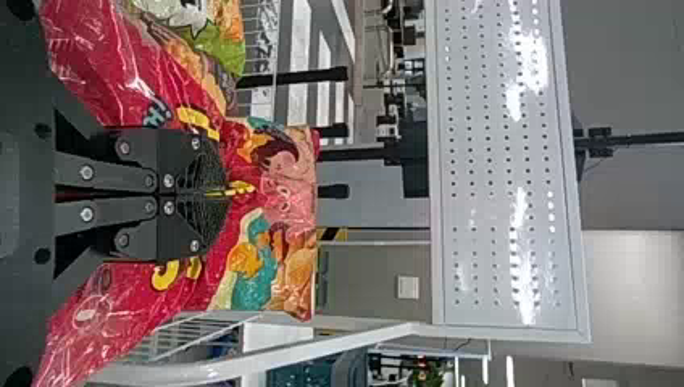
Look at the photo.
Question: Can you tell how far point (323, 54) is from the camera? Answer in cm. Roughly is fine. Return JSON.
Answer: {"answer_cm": 460}

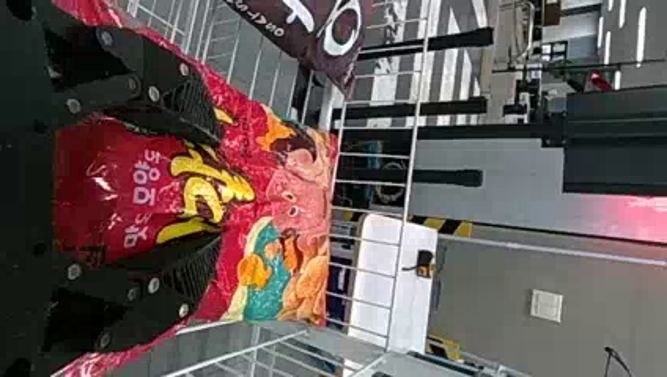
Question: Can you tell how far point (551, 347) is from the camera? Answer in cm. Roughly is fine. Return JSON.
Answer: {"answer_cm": 154}

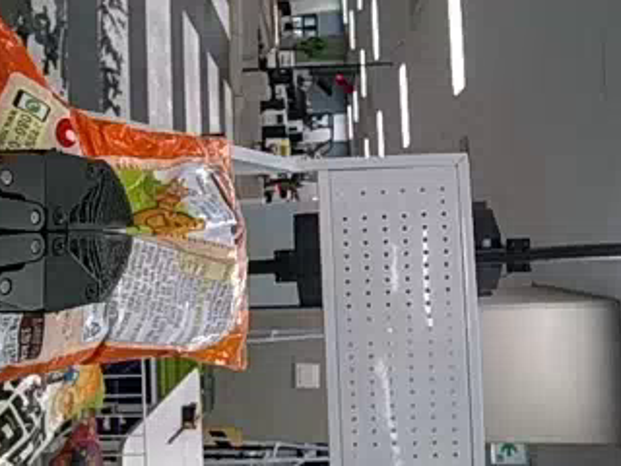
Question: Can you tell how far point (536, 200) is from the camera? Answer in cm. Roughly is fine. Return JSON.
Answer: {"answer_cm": 283}

